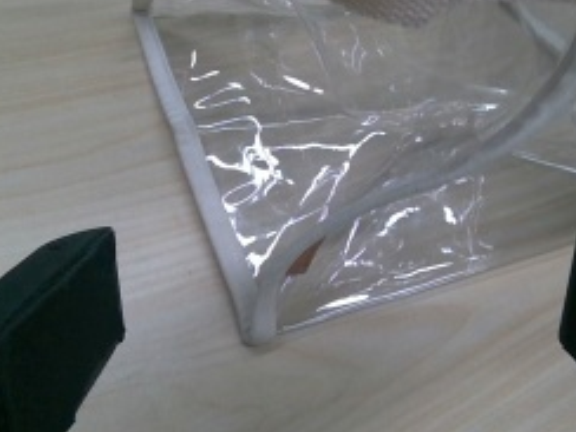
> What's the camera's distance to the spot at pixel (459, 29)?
Roughly 32.5cm.
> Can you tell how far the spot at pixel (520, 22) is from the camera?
Roughly 33.9cm.
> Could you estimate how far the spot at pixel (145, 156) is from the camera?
Roughly 23.7cm.
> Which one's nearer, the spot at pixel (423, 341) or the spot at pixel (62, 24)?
The spot at pixel (423, 341).
